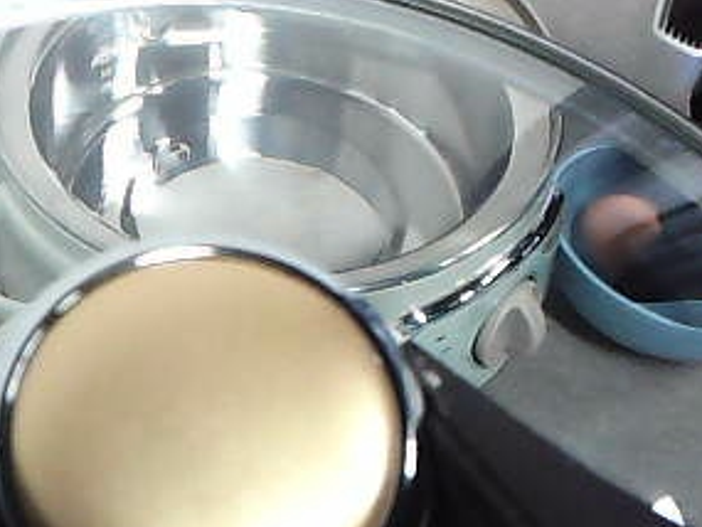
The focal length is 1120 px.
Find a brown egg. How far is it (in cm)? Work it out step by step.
Position in the image: (617, 227)
Opposite edges: (586, 258), (643, 201)
Apparent size = sqrt((643 - 586)^2 + (258 - 201)^2) = 81 px
Physical size ≈ 3.5 cm
Distance from the camera = focal length * physical size / apparent size = 1120 * 3.5 / 81 = 48.4 cm
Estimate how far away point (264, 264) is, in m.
0.109
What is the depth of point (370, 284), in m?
0.397
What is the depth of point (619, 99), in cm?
17.7
